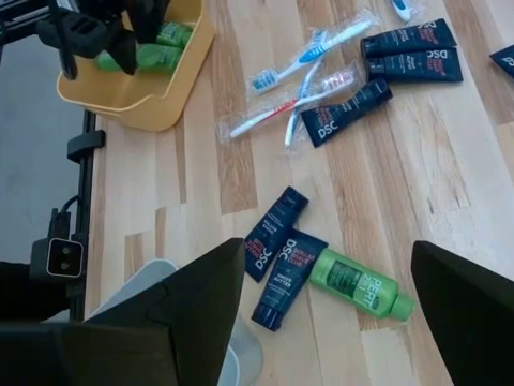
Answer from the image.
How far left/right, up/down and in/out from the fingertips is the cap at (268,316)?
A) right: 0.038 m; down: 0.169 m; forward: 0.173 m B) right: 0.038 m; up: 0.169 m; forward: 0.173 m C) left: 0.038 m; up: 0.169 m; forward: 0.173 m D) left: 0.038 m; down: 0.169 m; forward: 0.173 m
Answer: D)
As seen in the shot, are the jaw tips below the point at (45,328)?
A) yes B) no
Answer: B)
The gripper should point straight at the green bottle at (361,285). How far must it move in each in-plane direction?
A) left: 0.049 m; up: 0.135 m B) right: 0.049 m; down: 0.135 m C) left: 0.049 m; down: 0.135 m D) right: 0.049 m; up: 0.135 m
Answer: B)
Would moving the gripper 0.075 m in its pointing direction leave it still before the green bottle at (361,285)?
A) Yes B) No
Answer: A)
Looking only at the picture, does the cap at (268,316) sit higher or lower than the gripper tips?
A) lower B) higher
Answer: A)
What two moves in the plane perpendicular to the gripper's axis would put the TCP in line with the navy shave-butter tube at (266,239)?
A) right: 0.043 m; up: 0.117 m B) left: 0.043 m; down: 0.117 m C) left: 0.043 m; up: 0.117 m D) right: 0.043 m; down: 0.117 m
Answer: B)
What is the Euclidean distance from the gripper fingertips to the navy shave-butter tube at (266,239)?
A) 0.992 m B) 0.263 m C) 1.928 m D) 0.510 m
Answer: B)
